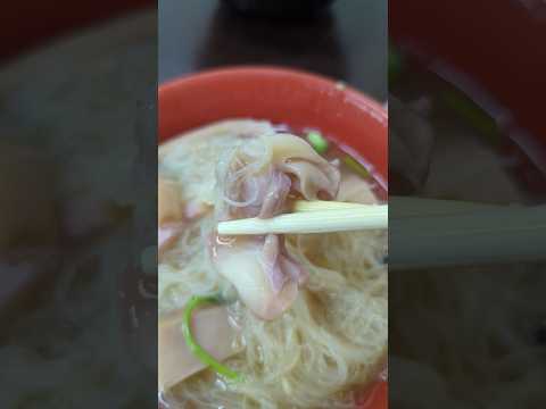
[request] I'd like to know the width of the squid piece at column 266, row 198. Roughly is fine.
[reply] 0.03 m
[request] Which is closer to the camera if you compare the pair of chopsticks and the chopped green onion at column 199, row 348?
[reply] the pair of chopsticks
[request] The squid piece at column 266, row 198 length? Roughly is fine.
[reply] 0.05 m
